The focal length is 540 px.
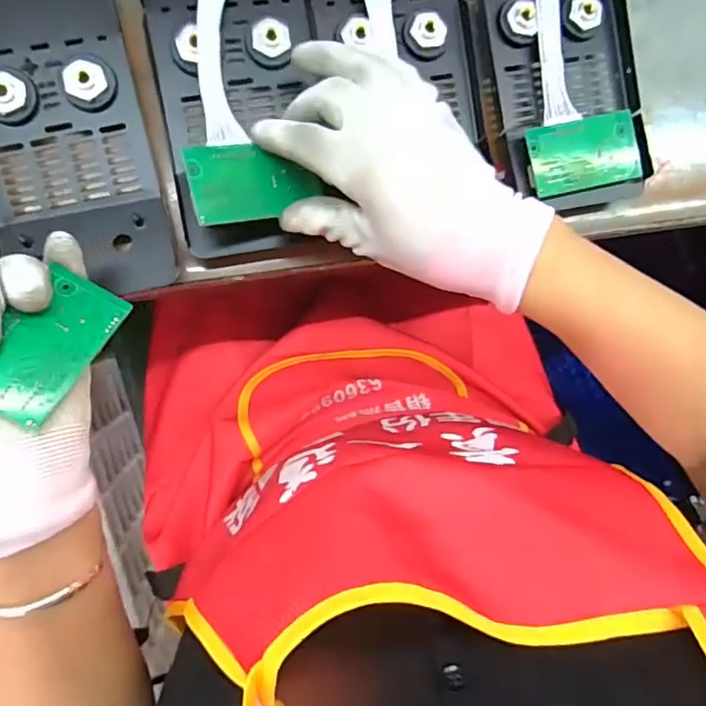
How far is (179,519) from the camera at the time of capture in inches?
17.91

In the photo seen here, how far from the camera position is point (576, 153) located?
35.3cm

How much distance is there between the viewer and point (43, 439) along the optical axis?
237mm

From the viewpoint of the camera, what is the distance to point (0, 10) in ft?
0.972

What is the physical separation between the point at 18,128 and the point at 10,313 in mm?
128

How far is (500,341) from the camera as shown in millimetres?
578

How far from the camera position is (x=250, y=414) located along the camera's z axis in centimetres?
46.0

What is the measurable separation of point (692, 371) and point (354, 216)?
0.195 m

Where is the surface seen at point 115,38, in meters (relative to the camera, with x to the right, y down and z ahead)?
(-0.138, -0.182, 0.307)

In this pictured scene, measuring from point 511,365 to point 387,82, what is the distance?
364mm

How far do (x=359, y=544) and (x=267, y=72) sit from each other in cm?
27.4

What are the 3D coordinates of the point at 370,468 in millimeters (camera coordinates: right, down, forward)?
(9, 59, 283)

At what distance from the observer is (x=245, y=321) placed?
0.494 meters

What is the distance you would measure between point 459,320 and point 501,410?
9.6 cm

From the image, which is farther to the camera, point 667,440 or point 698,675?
point 667,440

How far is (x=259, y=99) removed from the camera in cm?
32.8

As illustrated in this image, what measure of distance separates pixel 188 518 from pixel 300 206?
0.289 metres

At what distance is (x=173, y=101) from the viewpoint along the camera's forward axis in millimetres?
316

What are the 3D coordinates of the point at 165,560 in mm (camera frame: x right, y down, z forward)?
(-156, 172, 450)

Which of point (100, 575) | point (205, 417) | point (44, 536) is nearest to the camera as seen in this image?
point (44, 536)

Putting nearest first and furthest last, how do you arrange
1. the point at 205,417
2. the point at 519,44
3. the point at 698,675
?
the point at 698,675 → the point at 519,44 → the point at 205,417

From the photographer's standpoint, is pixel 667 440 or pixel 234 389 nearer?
pixel 667 440

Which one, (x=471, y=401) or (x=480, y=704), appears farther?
(x=471, y=401)
